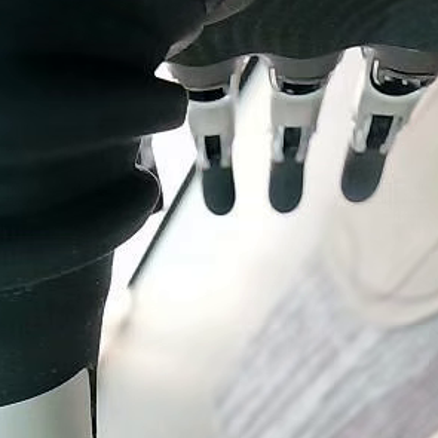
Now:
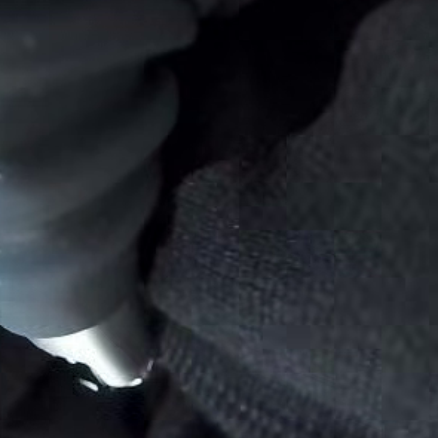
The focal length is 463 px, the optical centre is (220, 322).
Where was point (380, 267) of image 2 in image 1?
out of view
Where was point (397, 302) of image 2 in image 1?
out of view
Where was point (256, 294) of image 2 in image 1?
out of view
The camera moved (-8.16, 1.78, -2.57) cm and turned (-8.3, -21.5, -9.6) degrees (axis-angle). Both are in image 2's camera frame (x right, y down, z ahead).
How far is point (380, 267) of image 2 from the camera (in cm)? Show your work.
Same point in image 1: out of view, so can't triangulate
Depth by eye ≈ 5.1 cm
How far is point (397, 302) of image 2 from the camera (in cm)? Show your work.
Same point in image 1: out of view, so can't triangulate
Depth by eye ≈ 4.9 cm
